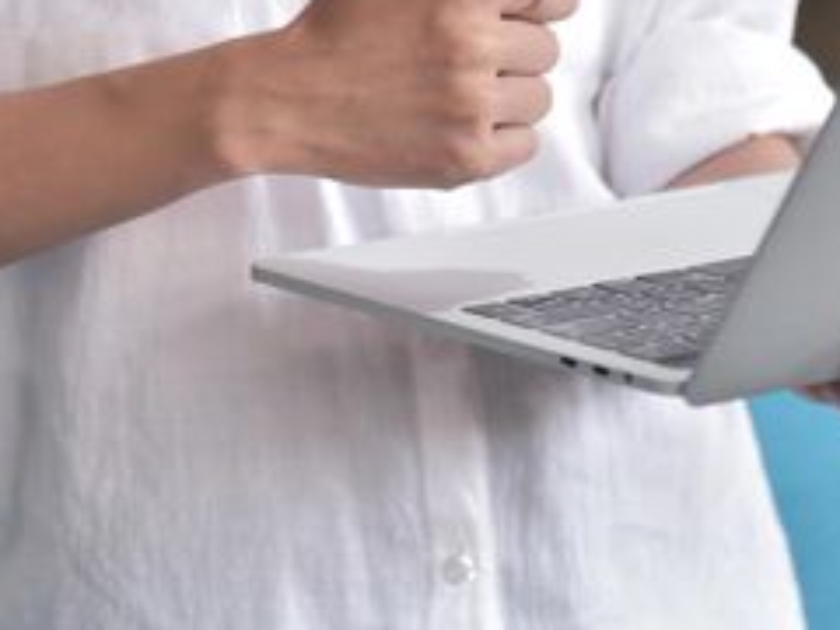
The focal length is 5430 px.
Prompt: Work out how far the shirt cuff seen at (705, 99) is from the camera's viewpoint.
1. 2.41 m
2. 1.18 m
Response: 1.

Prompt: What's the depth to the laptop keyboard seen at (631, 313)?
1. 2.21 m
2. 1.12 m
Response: 1.

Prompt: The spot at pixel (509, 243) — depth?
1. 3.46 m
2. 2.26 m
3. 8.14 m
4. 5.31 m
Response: 2.

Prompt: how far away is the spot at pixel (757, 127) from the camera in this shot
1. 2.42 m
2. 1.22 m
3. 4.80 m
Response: 1.

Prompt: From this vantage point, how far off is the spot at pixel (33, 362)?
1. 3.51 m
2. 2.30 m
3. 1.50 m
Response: 2.

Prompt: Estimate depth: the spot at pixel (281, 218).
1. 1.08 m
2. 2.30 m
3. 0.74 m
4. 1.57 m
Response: 2.

